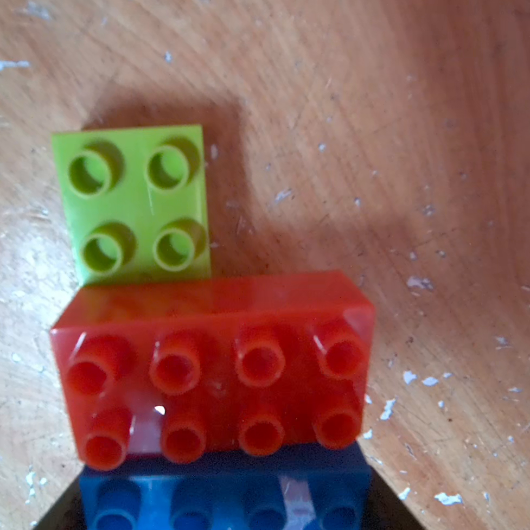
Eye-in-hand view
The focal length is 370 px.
**From the fingertips, how far forward (along the gripper axis) is the lime brick @ [132, 174]? Use millimetres.**
19 millimetres

**Before approaching the lime brick @ [132, 174], how far must I move horizontally and vertically to be lined up? Use millimetres.**
22 millimetres left; 71 millimetres up

**In the wrist view, how should the gripper be shifted to sit in line with the blue lego brick @ [298, 486]? Use millimetres.**
15 millimetres right; 14 millimetres up

